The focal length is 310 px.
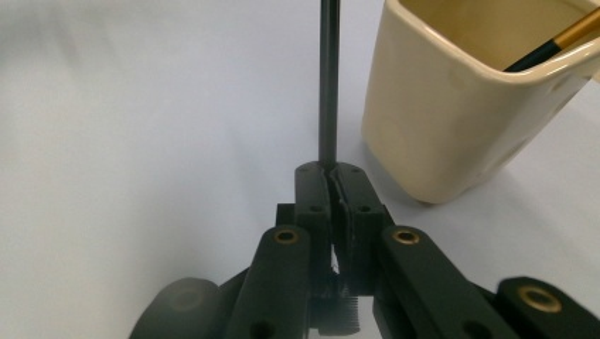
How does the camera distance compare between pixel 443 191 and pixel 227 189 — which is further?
pixel 227 189

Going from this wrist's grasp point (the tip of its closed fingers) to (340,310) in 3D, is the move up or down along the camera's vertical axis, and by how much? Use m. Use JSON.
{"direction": "down", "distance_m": 0.033}

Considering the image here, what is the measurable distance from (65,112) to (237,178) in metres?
0.177

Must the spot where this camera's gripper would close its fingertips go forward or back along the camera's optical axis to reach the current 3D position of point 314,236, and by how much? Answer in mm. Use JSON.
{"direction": "back", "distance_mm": 35}

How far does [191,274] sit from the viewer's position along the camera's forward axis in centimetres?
18.8

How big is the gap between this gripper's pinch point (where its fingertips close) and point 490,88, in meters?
0.074

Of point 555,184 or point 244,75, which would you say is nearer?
point 555,184

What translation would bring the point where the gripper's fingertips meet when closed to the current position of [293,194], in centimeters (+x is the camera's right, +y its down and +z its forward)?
(-1.3, 1.1, 10.4)

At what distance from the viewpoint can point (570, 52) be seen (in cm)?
11.8

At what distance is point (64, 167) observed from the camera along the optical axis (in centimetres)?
23.8

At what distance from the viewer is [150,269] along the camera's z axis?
191 millimetres

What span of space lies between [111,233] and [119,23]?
0.852 feet

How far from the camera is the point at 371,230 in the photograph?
0.077 m

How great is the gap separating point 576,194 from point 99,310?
1.023ft

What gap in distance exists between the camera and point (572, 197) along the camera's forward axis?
204mm

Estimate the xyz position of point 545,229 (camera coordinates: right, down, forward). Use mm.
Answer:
(156, 39, 193)

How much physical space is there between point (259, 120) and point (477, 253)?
182 mm

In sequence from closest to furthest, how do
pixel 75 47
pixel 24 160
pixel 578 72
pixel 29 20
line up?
pixel 578 72
pixel 24 160
pixel 75 47
pixel 29 20

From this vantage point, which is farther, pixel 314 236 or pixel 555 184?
pixel 555 184

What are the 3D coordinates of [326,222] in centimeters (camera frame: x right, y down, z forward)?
(0.7, 1.3, 7.6)

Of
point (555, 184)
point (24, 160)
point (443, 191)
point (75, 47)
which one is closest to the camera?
point (443, 191)

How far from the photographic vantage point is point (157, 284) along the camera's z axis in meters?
0.186

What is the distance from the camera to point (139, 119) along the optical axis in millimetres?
262

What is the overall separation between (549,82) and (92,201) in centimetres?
27.2

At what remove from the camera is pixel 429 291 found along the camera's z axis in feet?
0.177

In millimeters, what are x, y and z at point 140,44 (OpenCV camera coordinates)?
(-166, -130, 319)

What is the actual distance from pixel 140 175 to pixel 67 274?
0.077 m
